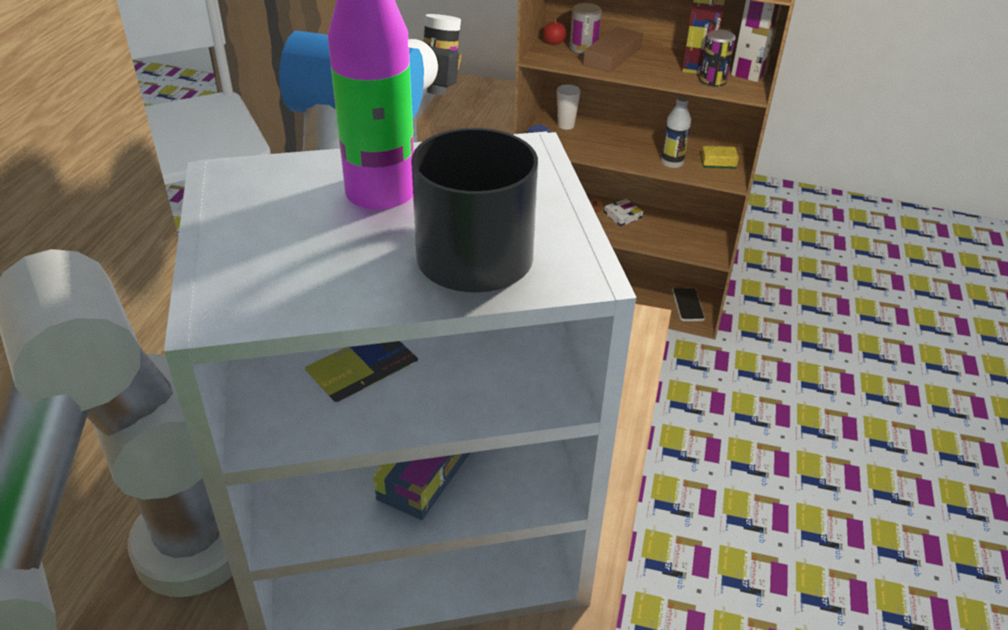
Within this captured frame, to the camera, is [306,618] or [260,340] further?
[306,618]

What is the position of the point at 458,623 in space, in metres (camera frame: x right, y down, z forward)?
(-0.045, 0.309, 0.904)

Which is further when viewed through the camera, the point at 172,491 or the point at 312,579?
the point at 312,579

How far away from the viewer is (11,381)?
708mm

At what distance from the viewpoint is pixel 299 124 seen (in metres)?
3.000

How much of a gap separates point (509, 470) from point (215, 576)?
325 millimetres

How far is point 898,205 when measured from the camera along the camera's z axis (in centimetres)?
317.5

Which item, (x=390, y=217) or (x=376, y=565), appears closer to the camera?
(x=390, y=217)

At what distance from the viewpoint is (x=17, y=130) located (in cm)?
107.7

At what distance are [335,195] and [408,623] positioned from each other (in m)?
0.430

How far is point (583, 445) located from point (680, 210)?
6.374ft

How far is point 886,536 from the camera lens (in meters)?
2.100

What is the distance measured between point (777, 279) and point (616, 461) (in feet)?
6.318

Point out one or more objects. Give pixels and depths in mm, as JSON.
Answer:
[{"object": "card", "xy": [359, 367], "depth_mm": 790}]

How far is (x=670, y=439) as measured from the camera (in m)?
2.315

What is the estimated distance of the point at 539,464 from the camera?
2.892 ft

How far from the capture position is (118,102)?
125.3 cm

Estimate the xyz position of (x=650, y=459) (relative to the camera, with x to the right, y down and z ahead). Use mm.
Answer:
(369, 363, 2264)
